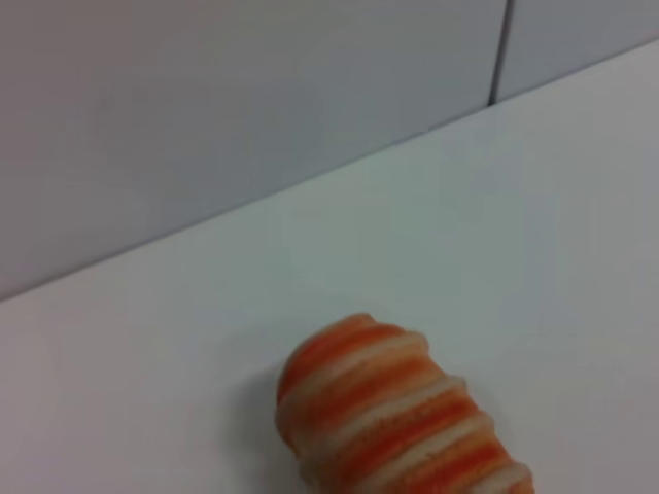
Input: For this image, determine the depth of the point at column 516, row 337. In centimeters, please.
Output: About 30.3 centimeters.
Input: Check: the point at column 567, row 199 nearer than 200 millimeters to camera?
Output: no
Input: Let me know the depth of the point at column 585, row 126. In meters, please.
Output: Around 0.375 meters.
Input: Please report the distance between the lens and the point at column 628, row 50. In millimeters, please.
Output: The camera is 389 millimeters from the point at column 628, row 50.
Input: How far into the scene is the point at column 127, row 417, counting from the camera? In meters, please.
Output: 0.295 meters from the camera.
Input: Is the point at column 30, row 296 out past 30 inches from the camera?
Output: no
